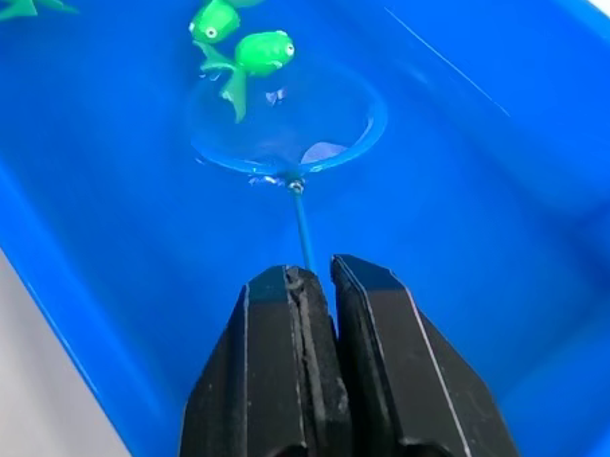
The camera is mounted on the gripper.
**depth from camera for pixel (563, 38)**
It's 184 mm away.

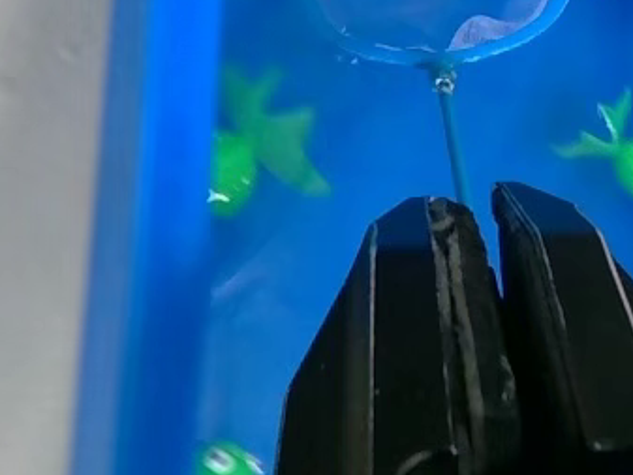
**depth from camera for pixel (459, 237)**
It's 79 mm away.

